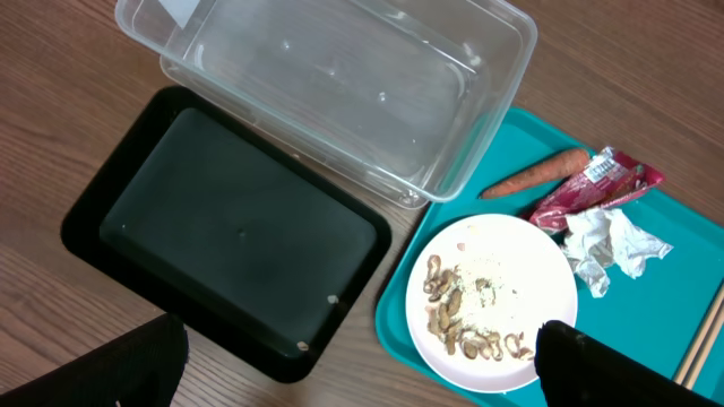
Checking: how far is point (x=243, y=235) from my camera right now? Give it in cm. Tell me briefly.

Point (x=243, y=235) sits about 38 centimeters away.

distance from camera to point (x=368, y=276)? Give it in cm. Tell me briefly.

39 centimeters, roughly.

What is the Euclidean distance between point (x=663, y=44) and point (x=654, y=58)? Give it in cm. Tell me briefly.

Around 2 centimeters, point to point.

